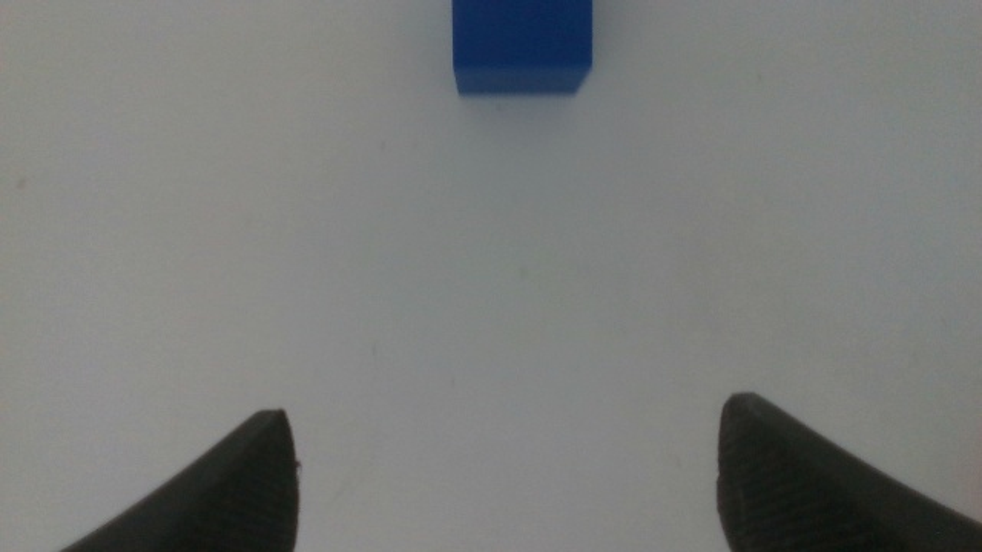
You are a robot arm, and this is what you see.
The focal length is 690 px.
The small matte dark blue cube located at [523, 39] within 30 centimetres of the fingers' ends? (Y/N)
Y
